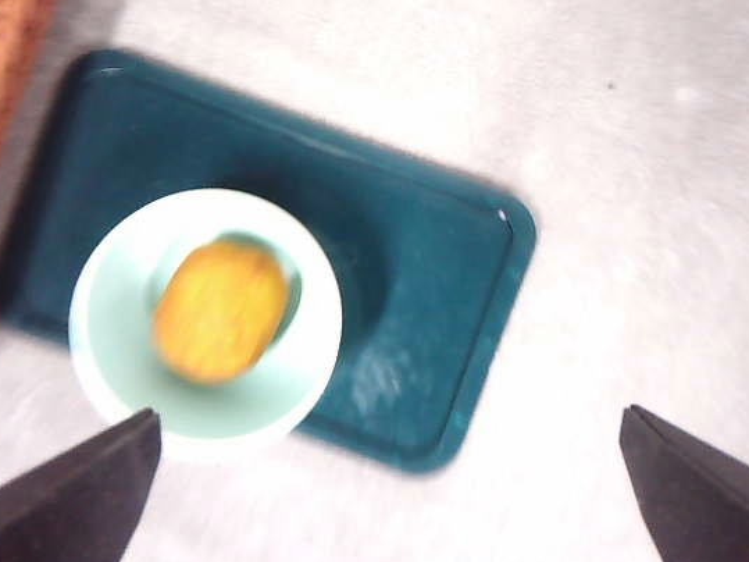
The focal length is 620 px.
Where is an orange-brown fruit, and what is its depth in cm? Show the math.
Location: (220, 309)
Edges: (187, 377), (254, 244)
Span in the image = √((254 − 187)² + (377 − 244)²) = 149 px
True span ≈ 7.2 cm
Distance from the camera = focal length × true span ÷ span in the image = 620 × 7.2 ÷ 149 = 30.0 cm
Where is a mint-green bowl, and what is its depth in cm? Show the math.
Location: (116, 362)
Edges: (91, 253), (322, 392)
Span in the image = √((322 − 91)² + (392 − 253)²) = 270 px
True span ≈ 12.2 cm
Distance from the camera = focal length × true span ÷ span in the image = 620 × 12.2 ÷ 270 = 28.0 cm
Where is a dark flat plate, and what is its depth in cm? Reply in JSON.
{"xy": [409, 265], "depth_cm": 33.8}
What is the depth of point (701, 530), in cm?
9.6
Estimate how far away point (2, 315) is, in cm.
33.9
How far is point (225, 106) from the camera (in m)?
0.334
